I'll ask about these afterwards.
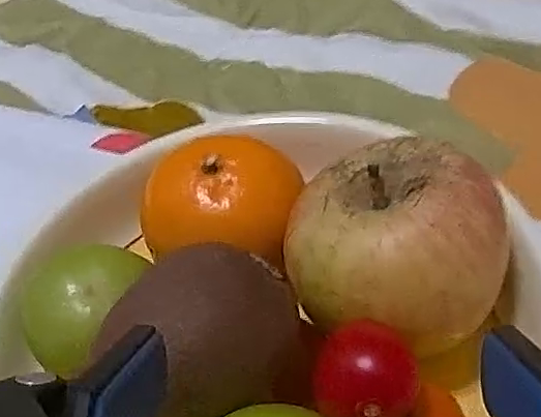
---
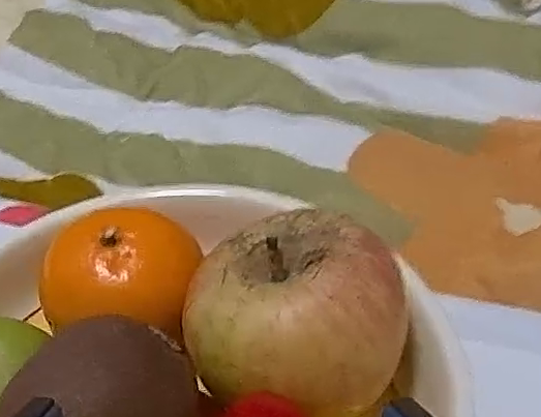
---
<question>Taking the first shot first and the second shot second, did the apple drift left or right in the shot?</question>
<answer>left</answer>
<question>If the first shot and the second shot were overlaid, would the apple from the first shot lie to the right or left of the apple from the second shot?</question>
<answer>right</answer>
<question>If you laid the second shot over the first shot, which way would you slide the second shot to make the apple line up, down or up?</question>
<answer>up</answer>
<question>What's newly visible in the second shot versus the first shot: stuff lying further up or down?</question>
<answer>up</answer>
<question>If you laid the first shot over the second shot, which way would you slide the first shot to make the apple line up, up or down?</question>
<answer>down</answer>
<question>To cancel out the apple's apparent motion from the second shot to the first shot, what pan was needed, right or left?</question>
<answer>right</answer>
